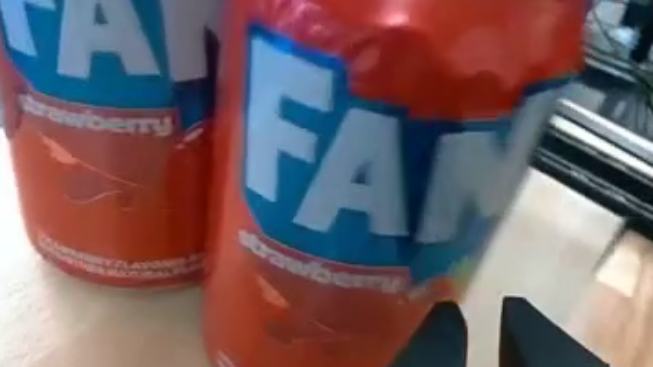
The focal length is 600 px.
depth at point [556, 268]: 217 mm
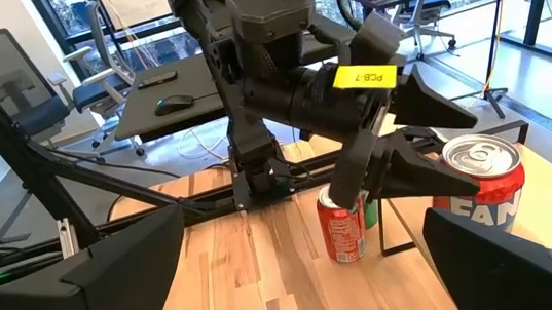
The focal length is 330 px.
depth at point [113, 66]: 2574 mm
